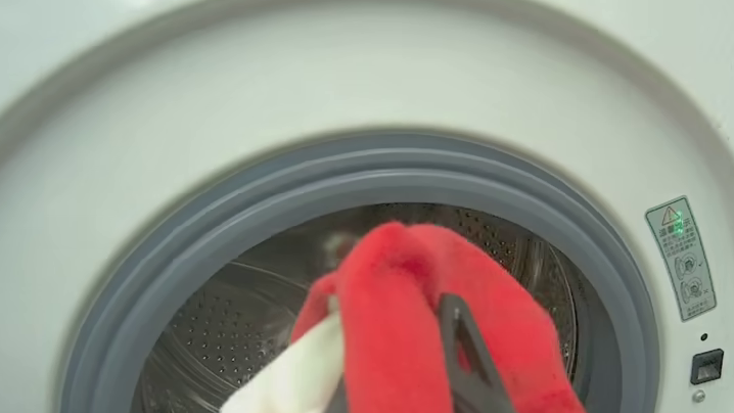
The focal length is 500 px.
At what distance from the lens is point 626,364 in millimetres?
265

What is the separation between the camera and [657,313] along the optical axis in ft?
0.86

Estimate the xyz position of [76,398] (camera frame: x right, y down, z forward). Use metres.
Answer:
(-0.122, 0.081, 0.223)

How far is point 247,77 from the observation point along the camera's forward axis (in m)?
0.20

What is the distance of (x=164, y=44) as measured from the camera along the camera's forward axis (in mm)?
189

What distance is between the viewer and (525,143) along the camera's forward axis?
220 millimetres

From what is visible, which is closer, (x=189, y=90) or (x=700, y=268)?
(x=189, y=90)

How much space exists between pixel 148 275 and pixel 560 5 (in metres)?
0.20

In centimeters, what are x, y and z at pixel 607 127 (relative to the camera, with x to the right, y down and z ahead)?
(11.2, -3.7, 22.3)

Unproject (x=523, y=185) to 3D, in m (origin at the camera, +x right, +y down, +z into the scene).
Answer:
(0.072, -0.009, 0.224)

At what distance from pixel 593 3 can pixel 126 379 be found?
25.4 cm

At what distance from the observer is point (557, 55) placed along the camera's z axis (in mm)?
209

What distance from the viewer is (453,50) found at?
0.668 ft

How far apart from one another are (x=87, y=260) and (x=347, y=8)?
14.1 cm

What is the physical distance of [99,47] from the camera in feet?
0.58

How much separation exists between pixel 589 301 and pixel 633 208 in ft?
0.19

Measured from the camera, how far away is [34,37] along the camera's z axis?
17.3 centimetres

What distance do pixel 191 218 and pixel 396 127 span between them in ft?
0.29

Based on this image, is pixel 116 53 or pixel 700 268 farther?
pixel 700 268

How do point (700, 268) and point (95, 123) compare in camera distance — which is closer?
point (95, 123)

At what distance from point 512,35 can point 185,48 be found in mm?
127
